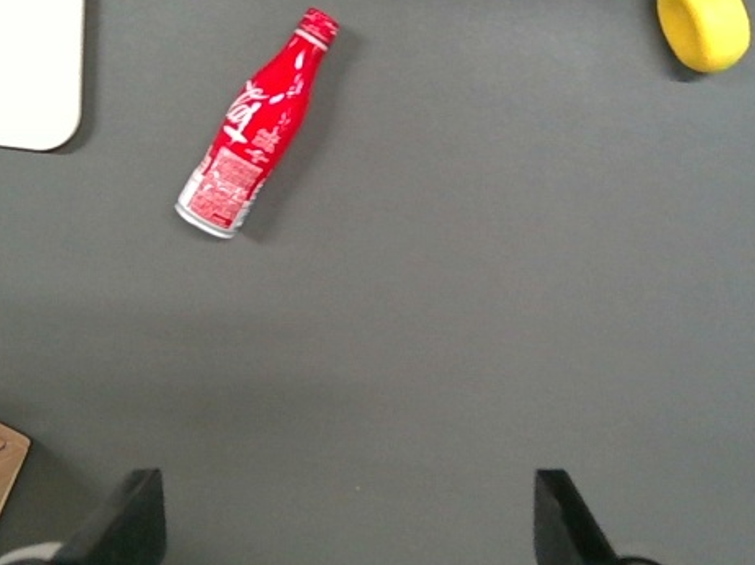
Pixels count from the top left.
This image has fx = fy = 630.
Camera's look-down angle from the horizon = 79°
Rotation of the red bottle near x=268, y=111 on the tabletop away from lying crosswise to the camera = 57°
